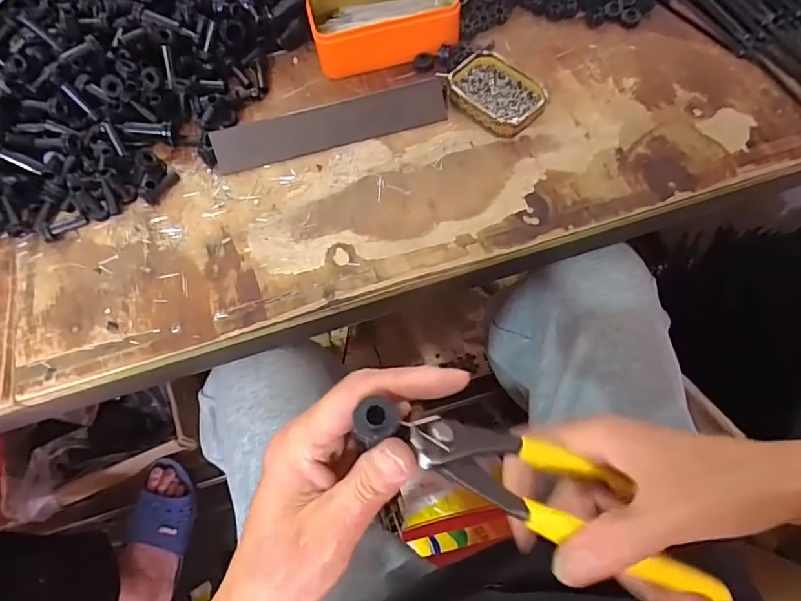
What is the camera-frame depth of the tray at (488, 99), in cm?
47.8
